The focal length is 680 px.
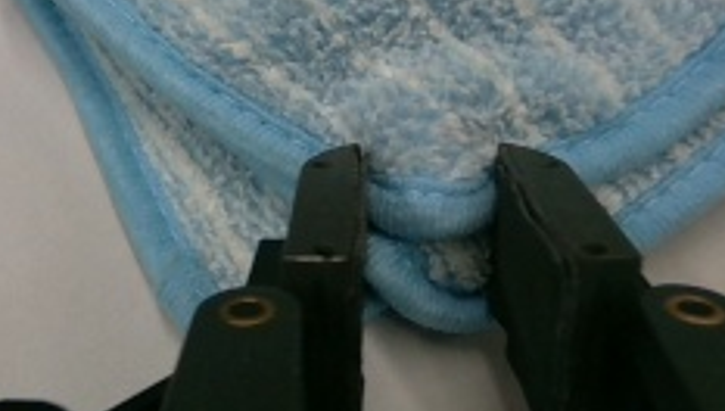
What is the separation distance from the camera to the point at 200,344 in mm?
65

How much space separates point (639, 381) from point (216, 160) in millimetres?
70

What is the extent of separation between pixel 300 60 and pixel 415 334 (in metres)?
0.048

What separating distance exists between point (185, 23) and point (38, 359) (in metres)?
0.061

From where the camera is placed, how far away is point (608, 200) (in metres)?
0.100

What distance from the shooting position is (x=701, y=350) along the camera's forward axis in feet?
0.205

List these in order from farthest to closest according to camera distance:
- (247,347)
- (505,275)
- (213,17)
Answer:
(213,17) → (505,275) → (247,347)

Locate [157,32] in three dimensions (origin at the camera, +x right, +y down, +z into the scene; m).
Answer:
(-0.036, -0.030, 0.117)

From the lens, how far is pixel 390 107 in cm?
10.3

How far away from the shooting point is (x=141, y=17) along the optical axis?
0.119 meters

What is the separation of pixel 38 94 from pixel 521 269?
0.341ft

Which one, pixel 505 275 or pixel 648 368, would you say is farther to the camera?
pixel 505 275

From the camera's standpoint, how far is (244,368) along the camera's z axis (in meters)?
0.062

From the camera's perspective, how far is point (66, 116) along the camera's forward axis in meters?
0.127

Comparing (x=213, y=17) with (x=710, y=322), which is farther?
(x=213, y=17)

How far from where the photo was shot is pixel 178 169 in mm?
112

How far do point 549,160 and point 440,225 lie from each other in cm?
1.7

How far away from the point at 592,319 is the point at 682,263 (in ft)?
0.119

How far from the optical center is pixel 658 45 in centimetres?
11.0

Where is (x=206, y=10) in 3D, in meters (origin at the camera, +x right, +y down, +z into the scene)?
(-0.027, -0.034, 0.115)

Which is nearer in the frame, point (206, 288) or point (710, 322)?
point (710, 322)

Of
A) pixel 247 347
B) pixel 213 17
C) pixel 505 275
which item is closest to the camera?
pixel 247 347

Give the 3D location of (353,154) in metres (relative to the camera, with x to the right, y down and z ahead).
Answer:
(-0.001, -0.007, 0.096)
